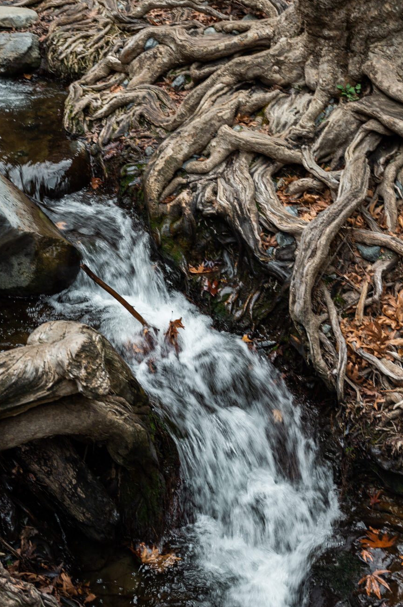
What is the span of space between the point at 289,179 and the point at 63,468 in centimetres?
307

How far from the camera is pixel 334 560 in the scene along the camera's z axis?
5.00 meters

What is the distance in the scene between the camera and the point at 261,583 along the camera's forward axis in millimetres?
5102

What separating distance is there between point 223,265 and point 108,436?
1988mm

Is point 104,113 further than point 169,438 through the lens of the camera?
Yes

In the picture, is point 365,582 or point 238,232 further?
point 238,232

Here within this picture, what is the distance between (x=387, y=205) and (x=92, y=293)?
258cm

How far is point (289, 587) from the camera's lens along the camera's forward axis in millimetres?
5051

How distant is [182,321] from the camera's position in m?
6.13

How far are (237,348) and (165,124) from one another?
2.53 metres

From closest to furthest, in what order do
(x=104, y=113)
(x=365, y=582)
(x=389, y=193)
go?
(x=365, y=582), (x=389, y=193), (x=104, y=113)

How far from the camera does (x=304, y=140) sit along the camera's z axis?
631cm

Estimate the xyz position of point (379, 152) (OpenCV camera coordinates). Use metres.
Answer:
(1.56, -1.33, 6.17)

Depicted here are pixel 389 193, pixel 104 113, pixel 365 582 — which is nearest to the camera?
pixel 365 582

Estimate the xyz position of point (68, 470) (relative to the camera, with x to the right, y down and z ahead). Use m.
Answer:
(-0.86, 1.06, 4.80)

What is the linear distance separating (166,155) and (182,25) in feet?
8.71

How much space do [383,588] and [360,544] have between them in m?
0.33

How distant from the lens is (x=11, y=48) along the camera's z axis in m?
8.36

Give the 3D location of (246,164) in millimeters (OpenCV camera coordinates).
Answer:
(398, -1234, 6223)

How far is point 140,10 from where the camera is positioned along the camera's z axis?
8.71 m

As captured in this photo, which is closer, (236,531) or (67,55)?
(236,531)

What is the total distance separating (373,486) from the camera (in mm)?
5179

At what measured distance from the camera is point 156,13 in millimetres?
8805
